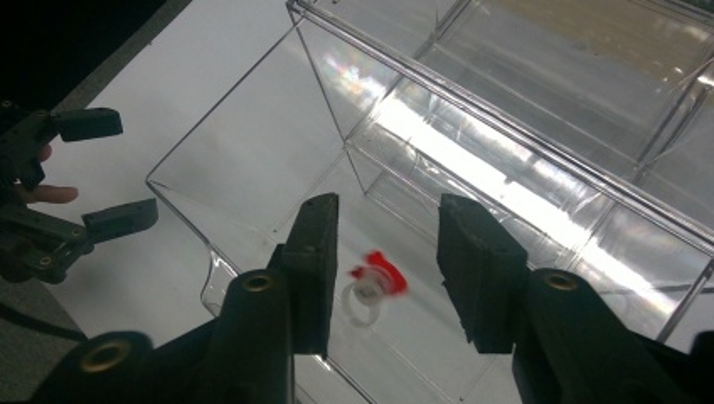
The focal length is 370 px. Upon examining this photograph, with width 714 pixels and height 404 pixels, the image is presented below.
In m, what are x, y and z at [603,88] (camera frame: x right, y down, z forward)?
(0.218, -0.100, 0.321)

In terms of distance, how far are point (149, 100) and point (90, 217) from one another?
0.232 meters

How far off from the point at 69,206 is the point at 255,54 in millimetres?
259

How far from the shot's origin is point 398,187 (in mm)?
341

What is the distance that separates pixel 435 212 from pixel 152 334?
0.913 feet

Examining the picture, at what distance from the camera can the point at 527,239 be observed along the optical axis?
301 mm

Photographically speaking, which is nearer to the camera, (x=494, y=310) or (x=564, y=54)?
(x=494, y=310)

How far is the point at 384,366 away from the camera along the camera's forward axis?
0.965 feet

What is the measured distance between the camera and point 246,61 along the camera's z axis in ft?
1.380

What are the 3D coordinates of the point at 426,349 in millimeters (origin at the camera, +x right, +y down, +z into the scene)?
(57, 119, 294)

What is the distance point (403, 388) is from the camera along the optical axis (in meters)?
0.287

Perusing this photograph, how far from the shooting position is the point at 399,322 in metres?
0.303

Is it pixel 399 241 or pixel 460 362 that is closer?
pixel 460 362

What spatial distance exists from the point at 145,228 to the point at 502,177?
11.25 inches

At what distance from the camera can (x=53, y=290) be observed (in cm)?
35.5

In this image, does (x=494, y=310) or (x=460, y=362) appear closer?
(x=494, y=310)

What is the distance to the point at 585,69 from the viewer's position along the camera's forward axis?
12.86 inches
